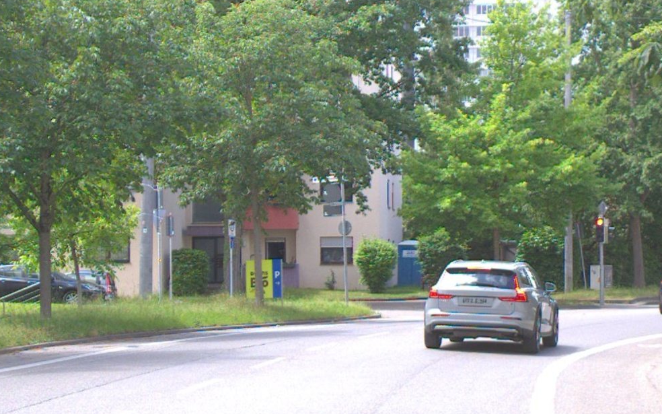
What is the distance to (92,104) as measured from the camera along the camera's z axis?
4448cm

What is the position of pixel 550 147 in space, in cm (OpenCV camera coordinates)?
(760, -203, 8031)

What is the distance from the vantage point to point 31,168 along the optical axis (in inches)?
1643

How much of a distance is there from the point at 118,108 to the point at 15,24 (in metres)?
6.04

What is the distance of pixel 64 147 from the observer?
43.6 m

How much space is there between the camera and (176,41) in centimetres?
4510

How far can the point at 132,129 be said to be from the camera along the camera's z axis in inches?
1699

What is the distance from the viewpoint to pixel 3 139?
4216cm

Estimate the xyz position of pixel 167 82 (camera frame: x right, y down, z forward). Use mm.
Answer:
(-3177, -2399, 44621)

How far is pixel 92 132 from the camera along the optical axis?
1716 inches

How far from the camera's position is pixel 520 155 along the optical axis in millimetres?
79690

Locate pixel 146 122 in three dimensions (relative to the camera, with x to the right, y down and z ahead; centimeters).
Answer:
(-348, -159, 4342)

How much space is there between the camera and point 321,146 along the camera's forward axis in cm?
5774
